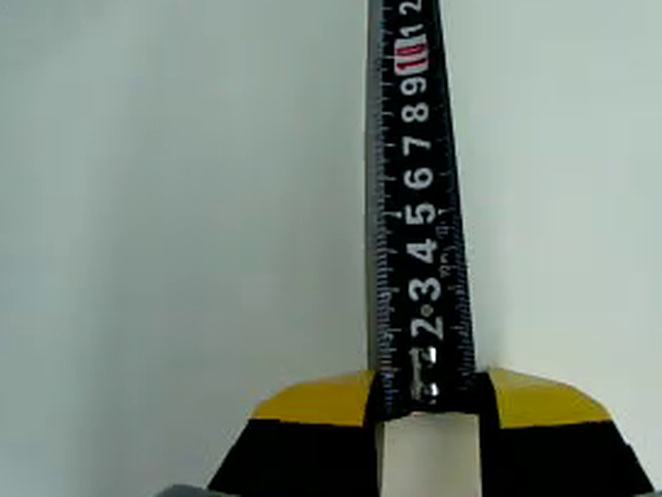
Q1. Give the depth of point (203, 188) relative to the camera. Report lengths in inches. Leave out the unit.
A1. 6

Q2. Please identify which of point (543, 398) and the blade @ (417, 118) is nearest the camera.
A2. point (543, 398)

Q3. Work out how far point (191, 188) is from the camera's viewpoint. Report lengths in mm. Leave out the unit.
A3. 164

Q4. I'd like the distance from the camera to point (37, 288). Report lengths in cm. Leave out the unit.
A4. 17

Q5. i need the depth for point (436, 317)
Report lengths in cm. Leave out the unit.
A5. 12

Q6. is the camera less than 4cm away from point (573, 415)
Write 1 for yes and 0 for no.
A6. 0

